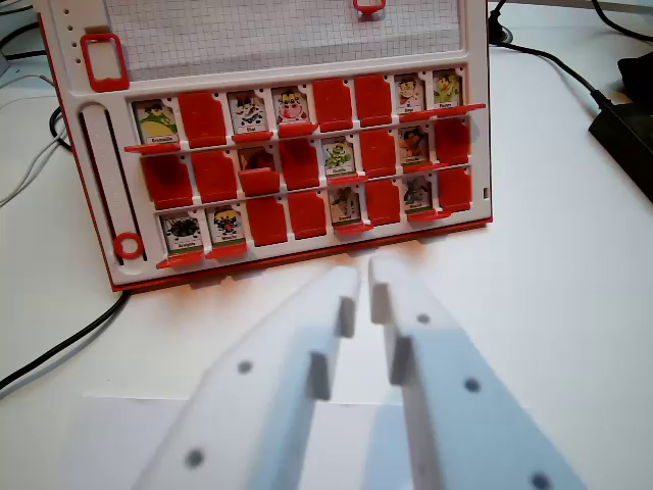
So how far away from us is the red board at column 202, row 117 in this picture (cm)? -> 24.5 cm
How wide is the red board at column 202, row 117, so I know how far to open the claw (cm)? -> 2.7 cm
